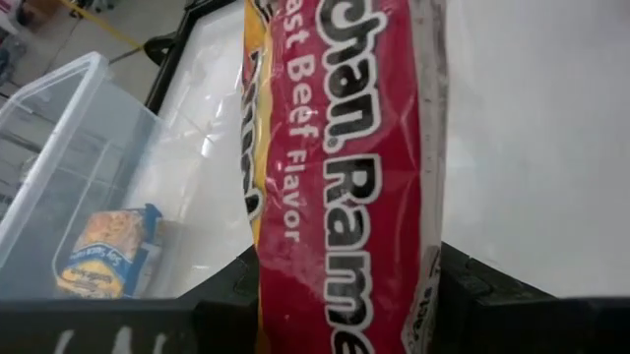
camera-nearest of pixel (16, 203) and pixel (463, 317): Pixel (463, 317)
pixel (612, 178) vs pixel (287, 188) nearer camera: Pixel (287, 188)
more distant of pixel (382, 210) / pixel (536, 90): Pixel (536, 90)
pixel (382, 210) / pixel (612, 178) distance: 211 mm
pixel (287, 188) distance from pixel (536, 90): 250 mm
